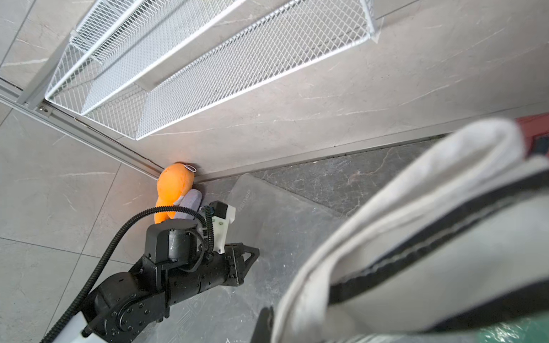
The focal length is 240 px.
**Question:** Depth estimate for the spot at <242, 44>, please.
(a) 69.1cm (b) 32.5cm (c) 15.3cm
**Answer:** b

**Question:** What depth does the camera see the spot at <250, 300> at?
(a) 49.4cm (b) 97.5cm
**Answer:** a

**Question:** Check whether the distance from the camera to the spot at <36, 163> is below 26cm.
(a) Yes (b) No
**Answer:** b

**Question:** If I'm looking through this camera, how far away is the spot at <502, 43>?
(a) 16.1cm (b) 29.4cm (c) 4.9cm (d) 8.9cm
**Answer:** b

